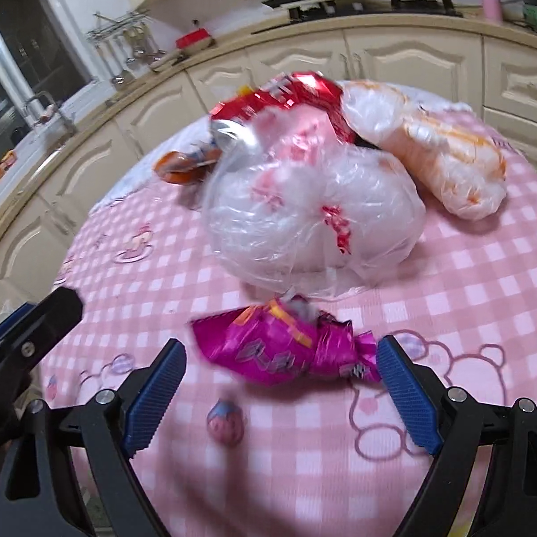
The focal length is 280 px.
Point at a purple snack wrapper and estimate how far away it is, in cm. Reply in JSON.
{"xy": [265, 344], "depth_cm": 11.0}
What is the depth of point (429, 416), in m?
0.06
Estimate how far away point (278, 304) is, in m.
0.12
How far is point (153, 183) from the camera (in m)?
0.32
